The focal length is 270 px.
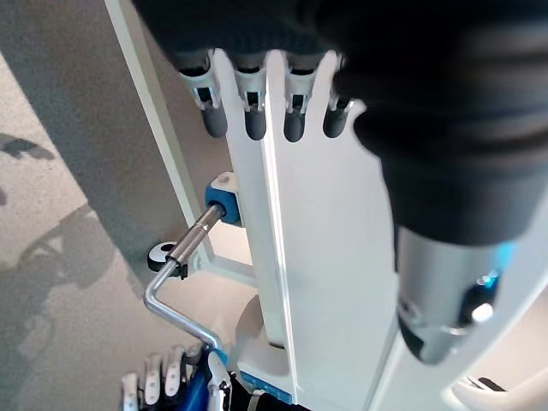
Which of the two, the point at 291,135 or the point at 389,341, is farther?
the point at 389,341

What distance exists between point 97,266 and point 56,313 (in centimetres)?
10.7

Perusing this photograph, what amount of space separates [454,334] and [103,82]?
63.0 cm

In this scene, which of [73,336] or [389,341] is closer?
[389,341]

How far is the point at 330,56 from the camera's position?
0.15m

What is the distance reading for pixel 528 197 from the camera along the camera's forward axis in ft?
0.17

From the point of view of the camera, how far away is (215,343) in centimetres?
25.2

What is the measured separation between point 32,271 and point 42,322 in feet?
0.35

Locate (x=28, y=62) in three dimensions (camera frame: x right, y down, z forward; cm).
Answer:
(-38.2, -23.8, 39.9)

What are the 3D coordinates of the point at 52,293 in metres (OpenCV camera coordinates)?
(-0.427, 0.138, 0.499)

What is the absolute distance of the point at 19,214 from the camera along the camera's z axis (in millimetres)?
436

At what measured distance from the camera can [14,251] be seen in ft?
1.46

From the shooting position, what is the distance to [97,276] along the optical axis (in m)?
0.56

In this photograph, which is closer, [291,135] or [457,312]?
[457,312]

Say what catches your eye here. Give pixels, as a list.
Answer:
- blue-and-white socket (225,199)
- crank (157,283)

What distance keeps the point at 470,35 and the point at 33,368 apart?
746 mm

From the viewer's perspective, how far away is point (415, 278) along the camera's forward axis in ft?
0.23

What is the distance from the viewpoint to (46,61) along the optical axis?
418mm
